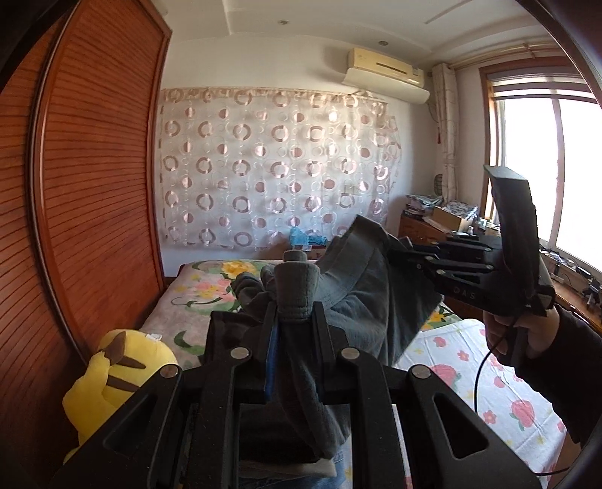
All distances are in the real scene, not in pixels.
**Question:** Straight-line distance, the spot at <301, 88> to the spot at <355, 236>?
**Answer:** 6.4 ft

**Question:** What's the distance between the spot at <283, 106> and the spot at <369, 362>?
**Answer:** 6.5 ft

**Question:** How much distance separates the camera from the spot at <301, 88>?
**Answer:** 5.2 ft

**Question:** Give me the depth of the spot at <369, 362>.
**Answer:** 0.2 ft

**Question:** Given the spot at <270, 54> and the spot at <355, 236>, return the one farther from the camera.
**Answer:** the spot at <270, 54>

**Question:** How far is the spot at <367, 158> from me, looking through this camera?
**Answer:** 6.1 ft

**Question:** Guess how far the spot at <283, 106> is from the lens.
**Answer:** 5.3 ft

